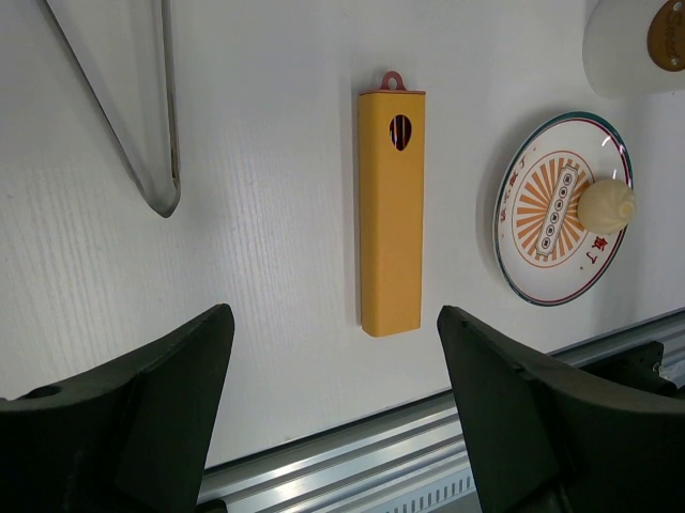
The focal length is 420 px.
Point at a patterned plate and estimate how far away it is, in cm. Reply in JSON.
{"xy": [550, 259], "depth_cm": 45.6}
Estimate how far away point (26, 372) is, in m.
0.275
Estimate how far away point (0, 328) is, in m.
0.264
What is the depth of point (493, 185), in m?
0.406
